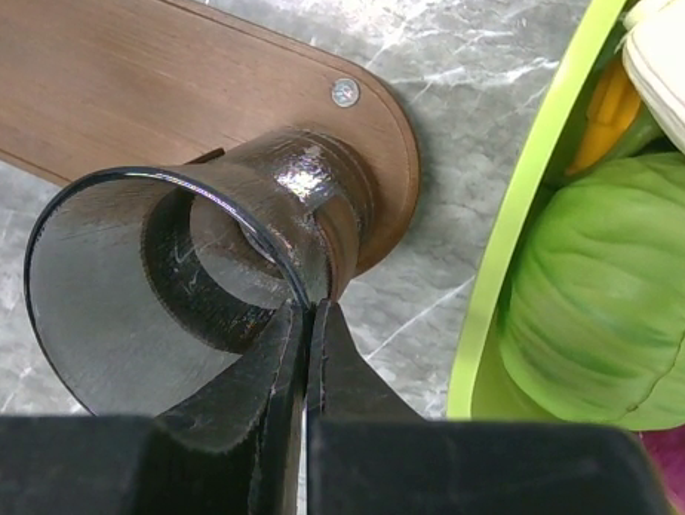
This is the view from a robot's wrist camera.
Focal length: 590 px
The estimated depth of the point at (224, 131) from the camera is 10 inches.
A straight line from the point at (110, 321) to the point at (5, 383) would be 9 inches long.
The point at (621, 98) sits 9 inches from the camera.
